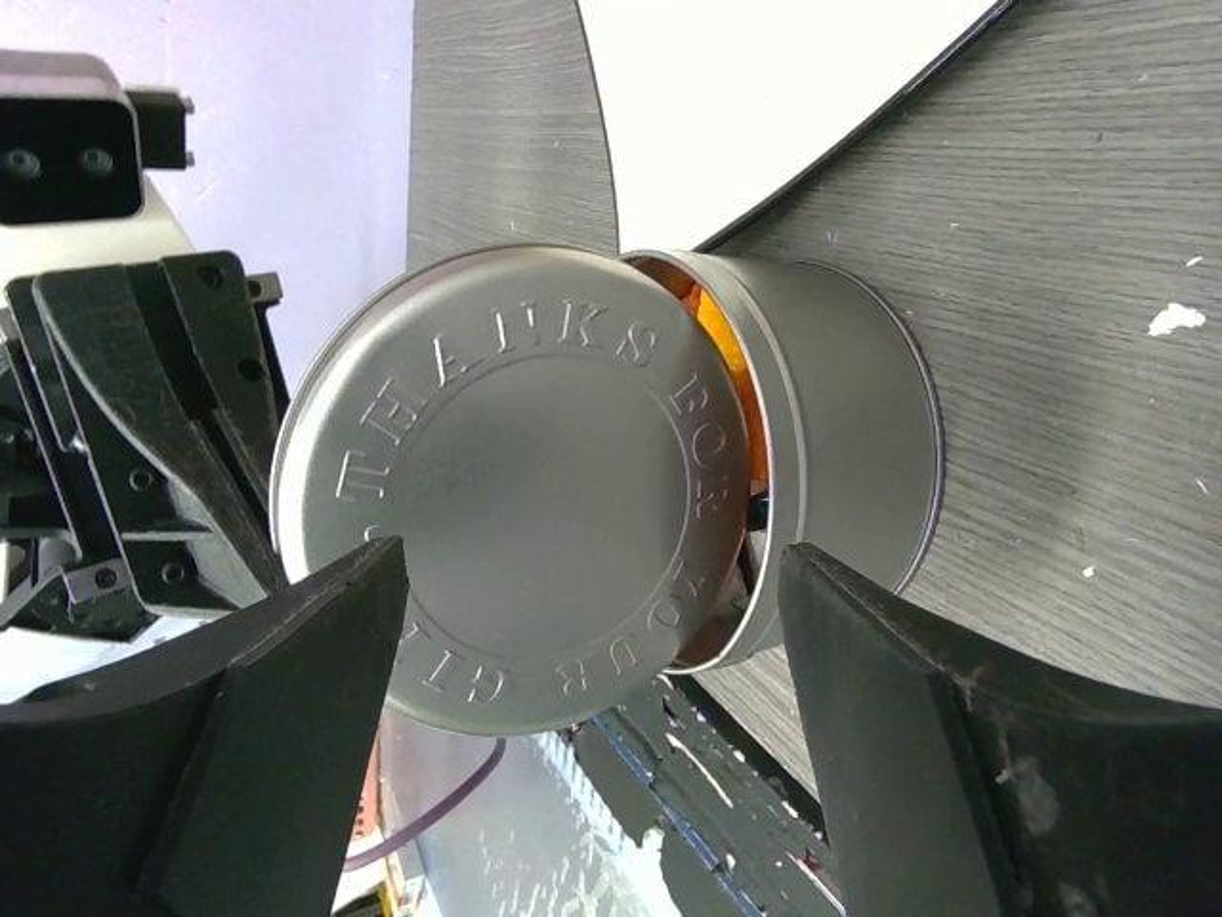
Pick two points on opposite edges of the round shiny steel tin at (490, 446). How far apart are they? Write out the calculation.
Actual size ~ 12.6 cm
Edges: (374, 299), (664, 666)
Size in pixels = sqrt((664 - 374)**2 + (666 - 299)**2) = 468 px
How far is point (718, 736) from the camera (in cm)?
32.4
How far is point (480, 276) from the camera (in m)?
0.176
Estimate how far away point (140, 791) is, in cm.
6.5
